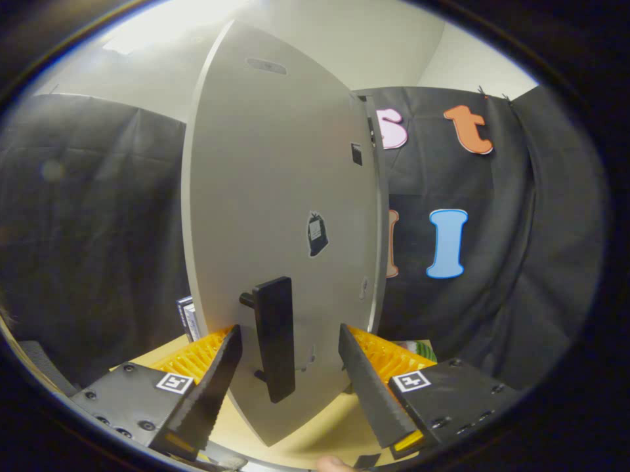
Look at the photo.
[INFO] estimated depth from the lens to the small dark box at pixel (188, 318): 68 centimetres
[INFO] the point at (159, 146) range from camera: 80 centimetres
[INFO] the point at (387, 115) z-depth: 74 centimetres
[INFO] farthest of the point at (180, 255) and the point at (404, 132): the point at (180, 255)
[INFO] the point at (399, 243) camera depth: 82 centimetres
